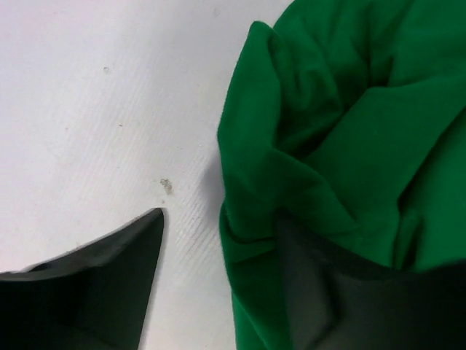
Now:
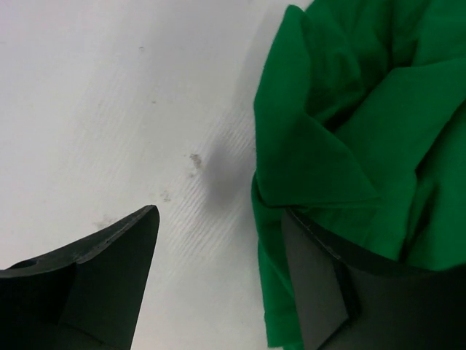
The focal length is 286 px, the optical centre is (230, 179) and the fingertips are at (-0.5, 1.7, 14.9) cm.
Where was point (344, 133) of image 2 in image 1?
[316, 160]
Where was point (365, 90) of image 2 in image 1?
[343, 109]
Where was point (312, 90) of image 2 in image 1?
[282, 113]
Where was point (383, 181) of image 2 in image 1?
[362, 211]
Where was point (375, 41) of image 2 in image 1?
[353, 53]
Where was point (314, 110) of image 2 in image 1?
[287, 134]
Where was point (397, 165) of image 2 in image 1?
[376, 197]
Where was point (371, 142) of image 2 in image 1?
[344, 172]
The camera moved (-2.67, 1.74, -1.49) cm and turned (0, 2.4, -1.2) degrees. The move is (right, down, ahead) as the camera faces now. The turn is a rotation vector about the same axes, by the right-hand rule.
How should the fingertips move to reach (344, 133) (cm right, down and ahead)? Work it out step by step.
In image 1: (316, 160)
Lens distortion: small
Without the rotation = (316, 160) rotated by (0, -2.4, 1.2) degrees = (303, 162)
Disparity in x = 303 - 344 = -41 px
Pixels from centre = 303 - 230 = 73 px
Depth = (focal length * move right - pixels from centre * move ahead) / disparity = (286 * (-2.67) - 73 * (-1.49)) / (-41) = (-763.62 - (-108.77)) / (-41) = -654.85 / (-41) = 16.0 cm
Right of the camera = (x - centre x) * depth / focal length = (344 - 230) * 16.0 / 286 = 6.4 cm
Down from the camera = (y - centre y) * depth / focal length = (133 - 179) * 16.0 / 286 = -2.6 cm
From the fingertips = (right, down, depth) - fingertips = (6.4, -2.6, 16.0) - (-0.5, 1.7, 14.9) = (6.9, -4.3, 1.1) cm
Is that point where the fingertips would close? no
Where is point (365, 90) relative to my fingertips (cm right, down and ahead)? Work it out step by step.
In image 1: (343, 109)
Lens distortion: small
Without the rotation = (343, 109) rotated by (0, -2.4, 1.2) degrees = (331, 112)
Disparity in x = 331 - 365 = -34 px
Pixels from centre = 331 - 230 = 101 px
Depth = (focal length * move right - pixels from centre * move ahead) / disparity = (286 * (-2.67) - 101 * (-1.49)) / (-34) = (-763.62 - (-150.49)) / (-34) = -613.13 / (-34) = 18.0 cm
Right of the camera ≈ 8.7 cm
Down from the camera ≈ -5.7 cm
From the fingertips = (right, down, depth) - fingertips = (8.7, -5.7, 18.0) - (-0.5, 1.7, 14.9) = (9.2, -7.4, 3.1) cm
Is that point where the fingertips would close? no
